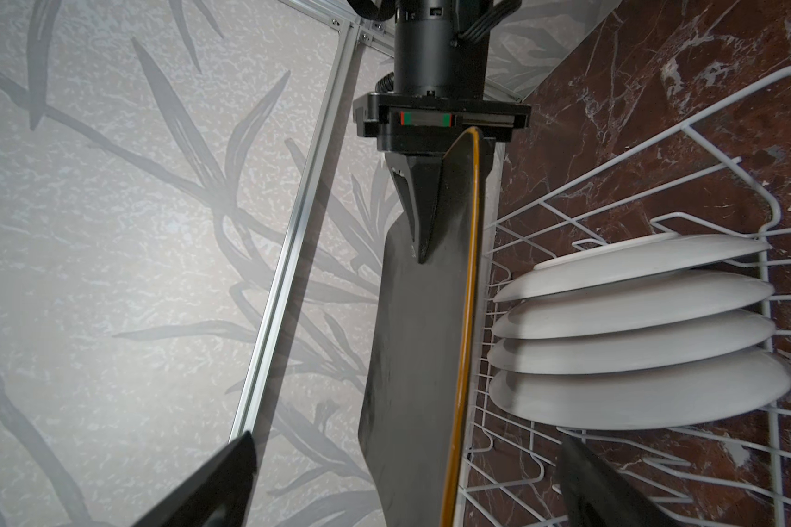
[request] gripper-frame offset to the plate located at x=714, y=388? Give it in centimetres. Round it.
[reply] 17 right, 4 down, 6 forward
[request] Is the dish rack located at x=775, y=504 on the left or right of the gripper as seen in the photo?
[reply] right
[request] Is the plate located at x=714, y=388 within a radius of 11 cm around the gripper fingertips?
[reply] No
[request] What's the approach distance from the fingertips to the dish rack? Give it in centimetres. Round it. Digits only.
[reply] 6
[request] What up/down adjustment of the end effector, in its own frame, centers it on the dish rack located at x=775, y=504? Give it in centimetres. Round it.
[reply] 15 down
